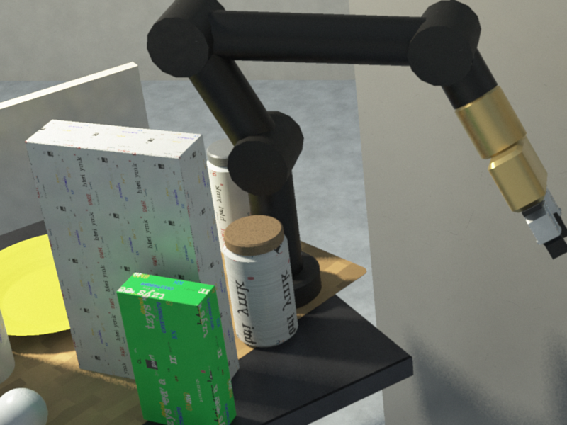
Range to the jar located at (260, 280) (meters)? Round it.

1.3 metres.

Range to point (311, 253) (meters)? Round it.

1.6 metres.

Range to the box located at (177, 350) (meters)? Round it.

1.2 metres.

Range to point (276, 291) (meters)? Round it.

1.4 metres.

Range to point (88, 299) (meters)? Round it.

1.3 metres.

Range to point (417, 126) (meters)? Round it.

1.8 metres.

